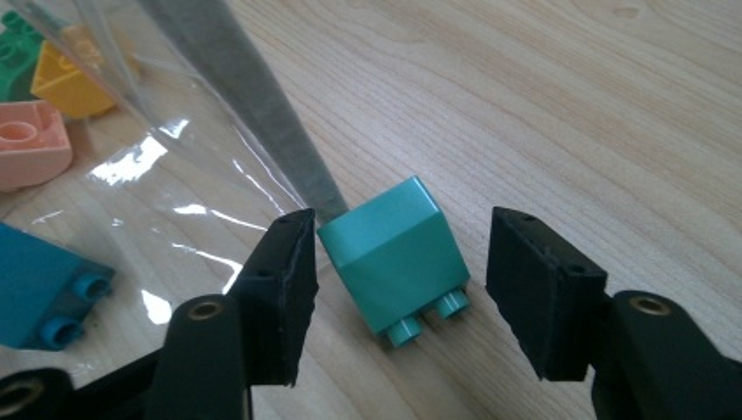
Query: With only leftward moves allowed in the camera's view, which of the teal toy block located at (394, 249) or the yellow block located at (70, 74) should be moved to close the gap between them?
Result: the teal toy block
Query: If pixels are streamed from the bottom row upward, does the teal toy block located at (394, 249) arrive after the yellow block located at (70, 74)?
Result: no
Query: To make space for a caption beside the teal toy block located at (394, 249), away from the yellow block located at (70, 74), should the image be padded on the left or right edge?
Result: right
